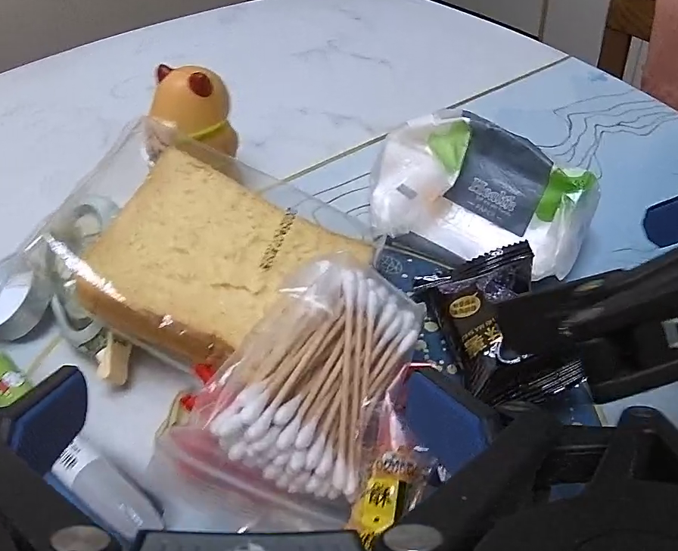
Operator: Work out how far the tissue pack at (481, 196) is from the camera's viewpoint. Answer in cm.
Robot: 27.0
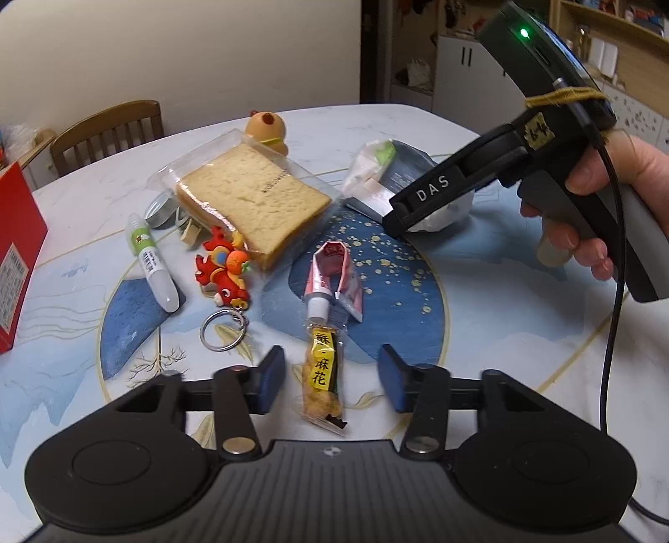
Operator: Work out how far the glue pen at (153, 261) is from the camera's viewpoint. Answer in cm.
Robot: 20.5
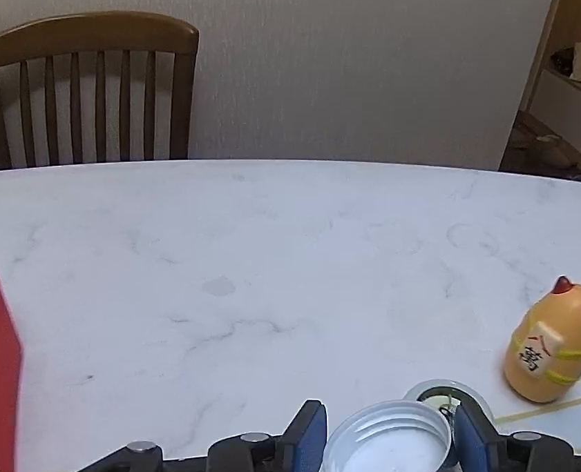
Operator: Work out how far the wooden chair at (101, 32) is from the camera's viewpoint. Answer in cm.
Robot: 89.3
